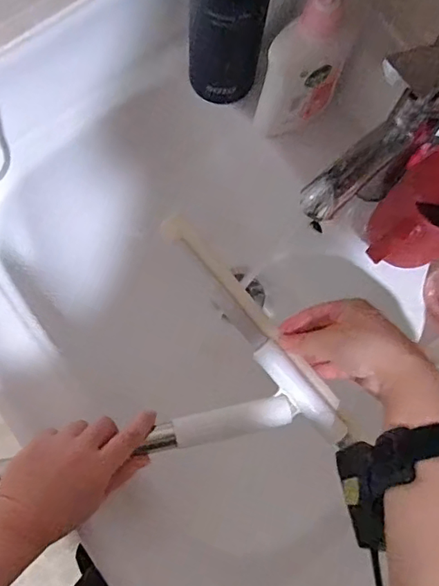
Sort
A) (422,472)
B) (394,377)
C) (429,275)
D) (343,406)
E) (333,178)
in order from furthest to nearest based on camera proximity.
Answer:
1. (429,275)
2. (343,406)
3. (333,178)
4. (394,377)
5. (422,472)

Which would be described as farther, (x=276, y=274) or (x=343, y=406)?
(x=276, y=274)

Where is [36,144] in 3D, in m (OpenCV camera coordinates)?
(-0.185, -0.149, 0.519)

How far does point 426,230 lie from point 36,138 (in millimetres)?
377

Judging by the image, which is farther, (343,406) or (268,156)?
(268,156)

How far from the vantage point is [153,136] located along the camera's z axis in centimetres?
57.5

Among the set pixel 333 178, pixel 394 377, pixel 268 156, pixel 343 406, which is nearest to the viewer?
pixel 394 377

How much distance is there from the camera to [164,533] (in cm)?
43.9

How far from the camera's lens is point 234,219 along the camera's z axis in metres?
0.621

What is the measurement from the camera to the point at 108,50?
1.714 feet

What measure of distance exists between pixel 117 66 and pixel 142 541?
456 millimetres

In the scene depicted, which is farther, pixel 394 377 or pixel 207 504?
pixel 207 504

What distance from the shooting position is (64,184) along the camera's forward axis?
1.788 feet

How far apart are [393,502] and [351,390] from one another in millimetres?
134

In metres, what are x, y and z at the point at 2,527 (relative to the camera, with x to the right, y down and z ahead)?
(-0.156, 0.168, 0.357)

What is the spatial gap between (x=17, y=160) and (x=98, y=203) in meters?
0.095

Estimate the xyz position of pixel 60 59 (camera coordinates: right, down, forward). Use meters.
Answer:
(-0.157, -0.229, 0.511)

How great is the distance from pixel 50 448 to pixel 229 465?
0.171 meters

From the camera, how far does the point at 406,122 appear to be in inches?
15.91

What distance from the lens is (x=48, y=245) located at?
1.796 ft

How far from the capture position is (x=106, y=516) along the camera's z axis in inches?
16.54

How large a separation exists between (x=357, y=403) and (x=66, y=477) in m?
0.241

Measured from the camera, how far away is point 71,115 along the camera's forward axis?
0.528m
